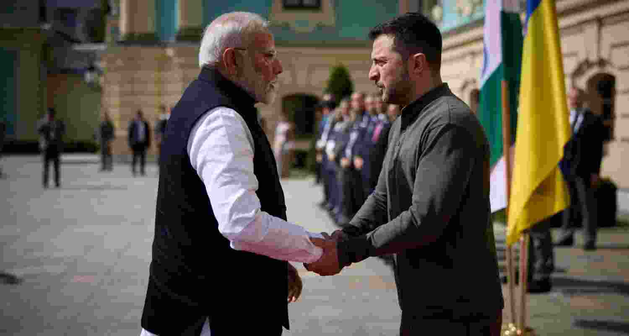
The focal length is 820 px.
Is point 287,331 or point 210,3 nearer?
point 287,331

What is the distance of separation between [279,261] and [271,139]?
26.5 m

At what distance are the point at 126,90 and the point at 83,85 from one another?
21.1 metres

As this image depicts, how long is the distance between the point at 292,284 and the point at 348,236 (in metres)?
0.35

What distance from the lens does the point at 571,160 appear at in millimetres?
10219

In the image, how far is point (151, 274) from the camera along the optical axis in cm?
303

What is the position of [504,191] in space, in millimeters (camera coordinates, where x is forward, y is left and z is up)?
(5902, -1358, -167)

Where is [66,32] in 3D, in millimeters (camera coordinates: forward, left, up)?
(51656, 15535, 8444)

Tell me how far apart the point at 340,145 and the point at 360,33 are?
61.2ft

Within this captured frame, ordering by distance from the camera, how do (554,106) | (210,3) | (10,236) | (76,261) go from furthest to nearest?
1. (210,3)
2. (10,236)
3. (76,261)
4. (554,106)

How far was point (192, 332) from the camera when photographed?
2.86 meters

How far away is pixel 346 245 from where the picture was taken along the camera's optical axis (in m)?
3.08

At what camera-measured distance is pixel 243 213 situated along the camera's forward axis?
106 inches

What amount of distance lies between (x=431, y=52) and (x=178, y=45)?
26894 millimetres

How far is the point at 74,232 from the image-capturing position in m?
11.6

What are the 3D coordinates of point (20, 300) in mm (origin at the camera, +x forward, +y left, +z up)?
(7133, 2540, -1144)

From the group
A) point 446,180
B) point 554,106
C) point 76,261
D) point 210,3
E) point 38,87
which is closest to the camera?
point 446,180

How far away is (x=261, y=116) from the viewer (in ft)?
93.7

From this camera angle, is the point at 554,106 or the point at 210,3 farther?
the point at 210,3

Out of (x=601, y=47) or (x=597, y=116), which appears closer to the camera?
(x=597, y=116)

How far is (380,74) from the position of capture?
10.4 feet

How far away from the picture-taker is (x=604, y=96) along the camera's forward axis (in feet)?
49.1

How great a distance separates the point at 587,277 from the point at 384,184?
5271 mm
